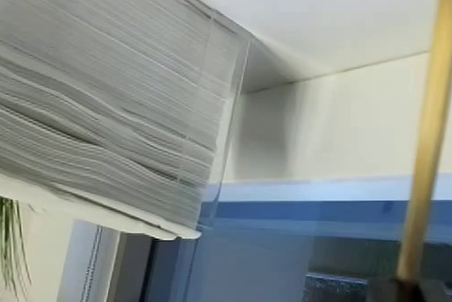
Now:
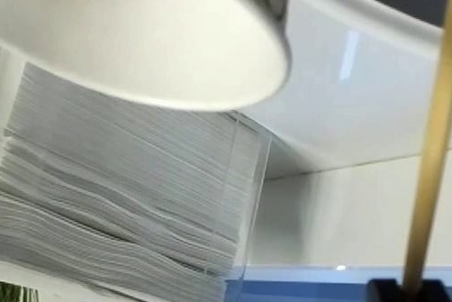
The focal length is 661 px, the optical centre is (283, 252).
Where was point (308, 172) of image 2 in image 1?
[293, 81]
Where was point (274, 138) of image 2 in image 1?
[253, 40]
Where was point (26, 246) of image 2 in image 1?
out of view
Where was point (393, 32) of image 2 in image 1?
out of view
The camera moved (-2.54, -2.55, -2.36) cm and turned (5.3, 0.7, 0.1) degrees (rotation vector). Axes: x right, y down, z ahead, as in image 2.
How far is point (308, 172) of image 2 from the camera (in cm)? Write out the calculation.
In image 1: (293, 81)
Lens distortion: small
Without the rotation = (293, 81) rotated by (-5.3, -0.7, -0.1) degrees = (285, 145)
Disparity in y = 145 - 172 = -27 px
Pixels from centre = 145 - 252 = -107 px
Depth = (focal length * move down - pixels from centre * move ahead) / disparity = (661 * (-2.55) - (-107) * (-2.36)) / (-27) = (-1685.55 - 252.52) / (-27) = -1938.07 / (-27) = 71.8 cm
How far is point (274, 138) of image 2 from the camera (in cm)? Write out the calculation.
In image 1: (253, 40)
Lens distortion: small
Without the rotation = (253, 40) rotated by (-5.3, -0.7, -0.1) degrees = (245, 106)
Disparity in y = 106 - 138 = -32 px
Pixels from centre = 106 - 252 = -146 px
Depth = (focal length * move down - pixels from centre * move ahead) / disparity = (661 * (-2.55) - (-146) * (-2.36)) / (-32) = (-1685.55 - 344.56) / (-32) = -2030.11 / (-32) = 63.4 cm
